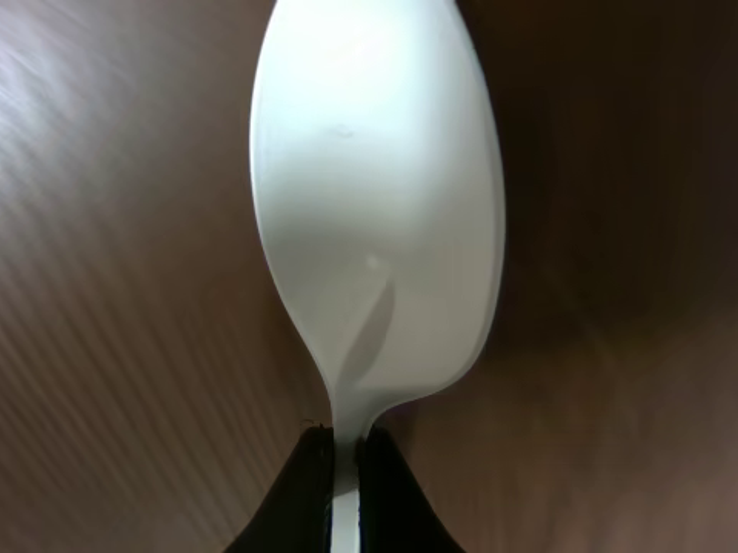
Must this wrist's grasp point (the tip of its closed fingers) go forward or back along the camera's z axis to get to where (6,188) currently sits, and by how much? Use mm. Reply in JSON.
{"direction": "back", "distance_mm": 19}

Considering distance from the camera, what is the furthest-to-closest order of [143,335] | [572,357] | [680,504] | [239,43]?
[680,504]
[572,357]
[143,335]
[239,43]

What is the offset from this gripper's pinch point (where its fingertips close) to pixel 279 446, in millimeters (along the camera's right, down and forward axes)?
(-15, 6, 21)

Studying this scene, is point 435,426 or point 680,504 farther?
point 680,504

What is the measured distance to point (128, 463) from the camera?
4.40 inches

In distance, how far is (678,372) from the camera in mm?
124

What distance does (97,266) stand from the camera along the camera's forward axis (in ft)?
0.280

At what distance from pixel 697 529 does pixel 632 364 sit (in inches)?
3.45

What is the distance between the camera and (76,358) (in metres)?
0.095

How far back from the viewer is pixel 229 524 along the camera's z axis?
129 millimetres

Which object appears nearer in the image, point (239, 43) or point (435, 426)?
point (239, 43)

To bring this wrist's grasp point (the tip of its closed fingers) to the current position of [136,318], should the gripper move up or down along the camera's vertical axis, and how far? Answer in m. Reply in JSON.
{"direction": "up", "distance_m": 0.026}

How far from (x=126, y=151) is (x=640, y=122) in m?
0.086

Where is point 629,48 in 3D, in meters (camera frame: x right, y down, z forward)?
(0.041, -0.036, 0.081)

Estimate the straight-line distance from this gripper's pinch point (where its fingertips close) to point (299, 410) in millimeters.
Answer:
19

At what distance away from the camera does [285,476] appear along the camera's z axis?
7.1 cm

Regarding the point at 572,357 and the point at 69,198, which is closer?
the point at 69,198

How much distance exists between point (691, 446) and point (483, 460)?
0.195ft

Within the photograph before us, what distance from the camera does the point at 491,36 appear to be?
7.7cm

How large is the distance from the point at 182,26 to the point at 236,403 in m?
0.074

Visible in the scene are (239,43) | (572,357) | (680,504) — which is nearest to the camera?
(239,43)

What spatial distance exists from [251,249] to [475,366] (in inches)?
2.21

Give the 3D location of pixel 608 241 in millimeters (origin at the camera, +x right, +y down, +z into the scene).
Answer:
(47, -7, 100)

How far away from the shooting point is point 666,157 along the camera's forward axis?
9.2 centimetres

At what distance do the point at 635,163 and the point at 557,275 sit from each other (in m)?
0.025

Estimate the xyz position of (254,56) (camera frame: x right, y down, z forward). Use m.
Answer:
(-0.017, -0.032, 0.072)

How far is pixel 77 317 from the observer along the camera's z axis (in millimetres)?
90
